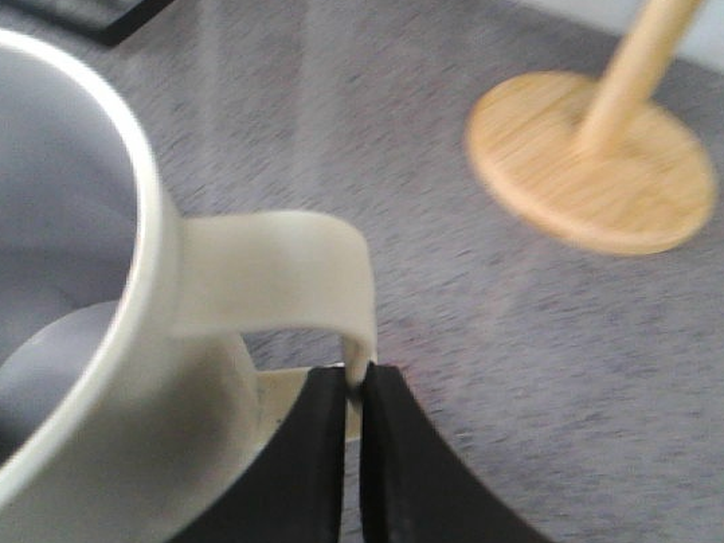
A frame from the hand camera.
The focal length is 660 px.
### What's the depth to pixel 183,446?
112 millimetres.

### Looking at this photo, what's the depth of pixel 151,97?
321 millimetres.

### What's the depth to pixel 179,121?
317 millimetres.

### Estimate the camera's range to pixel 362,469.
110 millimetres.

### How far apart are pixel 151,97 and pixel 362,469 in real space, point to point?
263 millimetres.

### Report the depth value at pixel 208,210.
294 millimetres.

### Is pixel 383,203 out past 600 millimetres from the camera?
Nope.

